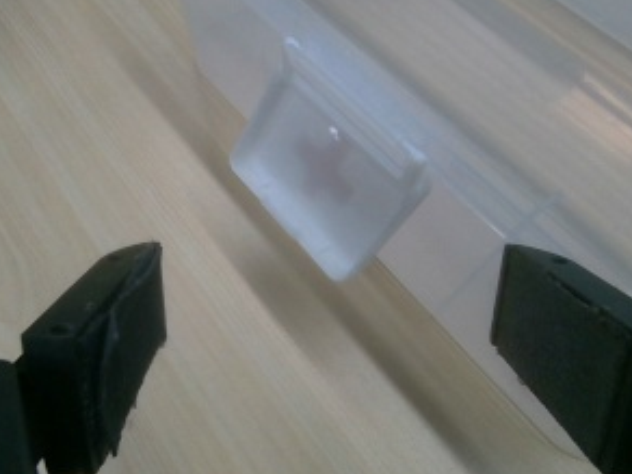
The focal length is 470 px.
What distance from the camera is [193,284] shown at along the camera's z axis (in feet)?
0.717

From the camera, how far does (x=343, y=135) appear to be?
15.5 centimetres

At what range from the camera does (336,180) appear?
166mm

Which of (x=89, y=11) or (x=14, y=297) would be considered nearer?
(x=14, y=297)

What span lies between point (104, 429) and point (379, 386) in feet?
0.501

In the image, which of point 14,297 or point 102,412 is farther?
point 14,297

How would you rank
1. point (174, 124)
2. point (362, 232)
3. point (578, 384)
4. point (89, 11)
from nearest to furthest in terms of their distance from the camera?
point (578, 384) → point (362, 232) → point (174, 124) → point (89, 11)

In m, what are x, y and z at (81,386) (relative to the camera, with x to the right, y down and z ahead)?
(-0.033, 0.021, 0.064)

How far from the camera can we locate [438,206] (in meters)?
0.164

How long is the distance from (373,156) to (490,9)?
0.743 ft

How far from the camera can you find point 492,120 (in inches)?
10.75

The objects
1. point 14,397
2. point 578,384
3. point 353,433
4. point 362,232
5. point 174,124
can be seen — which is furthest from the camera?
point 174,124

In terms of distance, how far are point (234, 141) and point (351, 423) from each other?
0.505 ft

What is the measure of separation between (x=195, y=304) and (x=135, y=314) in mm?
137

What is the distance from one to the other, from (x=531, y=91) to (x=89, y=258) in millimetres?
262

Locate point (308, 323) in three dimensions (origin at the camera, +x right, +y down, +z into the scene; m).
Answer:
(-0.004, 0.039, 0.215)

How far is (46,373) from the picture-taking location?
6.3 cm

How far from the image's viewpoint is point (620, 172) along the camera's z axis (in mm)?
264

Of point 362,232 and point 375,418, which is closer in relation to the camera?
point 362,232

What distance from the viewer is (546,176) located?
0.259 meters

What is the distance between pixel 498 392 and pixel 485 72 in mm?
186

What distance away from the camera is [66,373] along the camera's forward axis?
6.3cm

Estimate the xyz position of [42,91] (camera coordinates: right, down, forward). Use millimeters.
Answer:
(-159, -85, 263)
